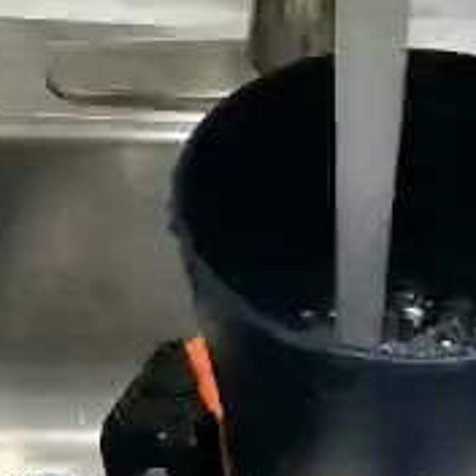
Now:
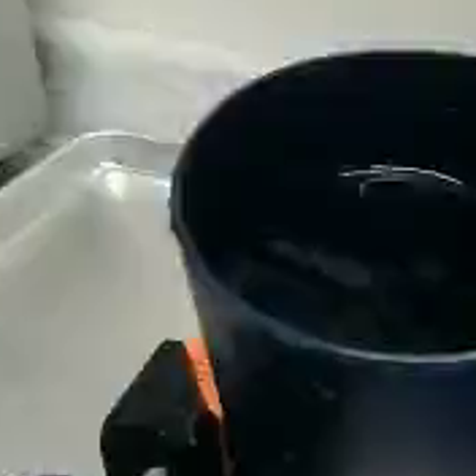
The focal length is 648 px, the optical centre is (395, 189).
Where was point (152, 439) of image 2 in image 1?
on the gripper
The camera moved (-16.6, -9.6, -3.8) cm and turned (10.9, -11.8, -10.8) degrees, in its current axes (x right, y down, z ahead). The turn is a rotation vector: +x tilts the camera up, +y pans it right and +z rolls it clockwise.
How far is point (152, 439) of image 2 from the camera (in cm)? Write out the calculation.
In image 1: it moves with the camera, so can't triangulate
Estimated depth ≈ 11.9 cm
